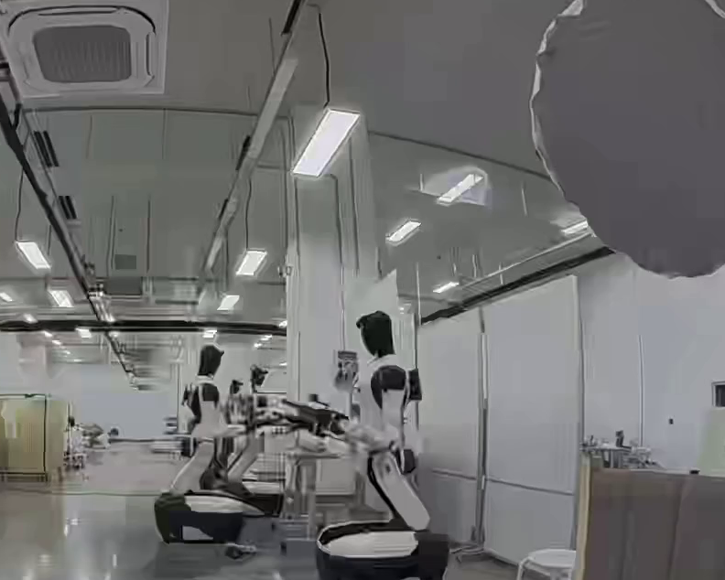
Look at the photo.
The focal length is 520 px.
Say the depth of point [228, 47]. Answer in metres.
About 5.6 m from the camera.
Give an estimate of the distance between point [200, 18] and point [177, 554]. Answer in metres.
Around 5.3 m.
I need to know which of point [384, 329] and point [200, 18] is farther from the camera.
The more distant is point [200, 18].
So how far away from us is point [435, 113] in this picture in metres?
Close to 7.3 m.
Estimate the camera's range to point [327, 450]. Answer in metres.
Looks like 3.9 m.
